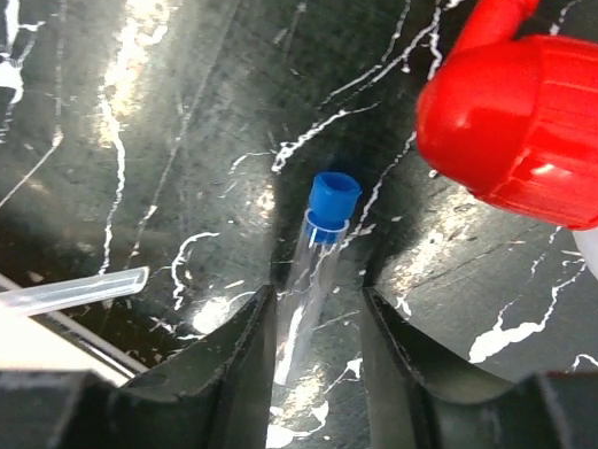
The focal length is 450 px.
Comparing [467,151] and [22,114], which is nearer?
[467,151]

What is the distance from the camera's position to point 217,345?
3.70 inches

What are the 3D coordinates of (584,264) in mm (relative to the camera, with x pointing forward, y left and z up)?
(134, -89, -13)

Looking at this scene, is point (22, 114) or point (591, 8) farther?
point (22, 114)

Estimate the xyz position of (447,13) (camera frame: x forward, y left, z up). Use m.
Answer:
(0.104, -0.035, 0.049)

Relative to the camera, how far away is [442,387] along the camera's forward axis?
0.219ft

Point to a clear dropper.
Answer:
(67,289)

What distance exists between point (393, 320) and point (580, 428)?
0.08 meters

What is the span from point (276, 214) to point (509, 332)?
92 mm

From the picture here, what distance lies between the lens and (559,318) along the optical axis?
0.482 feet

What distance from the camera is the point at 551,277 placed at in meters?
0.14

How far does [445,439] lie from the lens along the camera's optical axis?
0.162 feet

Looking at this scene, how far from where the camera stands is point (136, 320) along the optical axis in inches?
6.85

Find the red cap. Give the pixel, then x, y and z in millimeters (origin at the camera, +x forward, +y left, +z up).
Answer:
(549, 130), at (72, -41, 16)

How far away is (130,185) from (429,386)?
0.361 ft

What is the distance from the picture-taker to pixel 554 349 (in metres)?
0.15

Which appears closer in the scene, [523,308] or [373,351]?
[373,351]

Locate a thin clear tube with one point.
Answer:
[310,266]

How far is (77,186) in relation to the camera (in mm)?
144

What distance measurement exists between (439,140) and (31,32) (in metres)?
0.11
